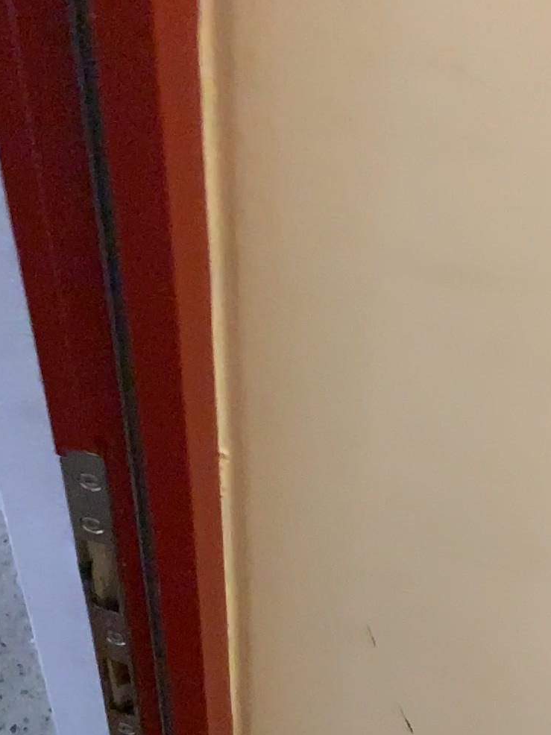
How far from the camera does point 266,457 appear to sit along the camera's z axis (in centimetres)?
42

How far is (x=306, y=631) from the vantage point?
0.48 metres

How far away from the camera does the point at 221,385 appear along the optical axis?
40 cm

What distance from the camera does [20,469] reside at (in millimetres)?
651

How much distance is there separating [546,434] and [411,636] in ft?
0.42

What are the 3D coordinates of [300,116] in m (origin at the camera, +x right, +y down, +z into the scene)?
(0.01, -0.07, 0.32)

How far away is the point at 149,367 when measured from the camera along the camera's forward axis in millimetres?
367

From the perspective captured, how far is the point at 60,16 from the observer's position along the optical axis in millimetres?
310

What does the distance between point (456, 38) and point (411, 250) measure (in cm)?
7

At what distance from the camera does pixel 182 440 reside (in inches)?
15.4

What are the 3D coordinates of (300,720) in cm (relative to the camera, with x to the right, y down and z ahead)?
(1, 16, 53)

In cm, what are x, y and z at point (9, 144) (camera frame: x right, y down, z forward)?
(-8, -7, 37)

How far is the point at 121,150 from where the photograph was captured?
321mm

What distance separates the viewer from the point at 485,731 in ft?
1.61

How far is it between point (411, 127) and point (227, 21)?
0.18ft
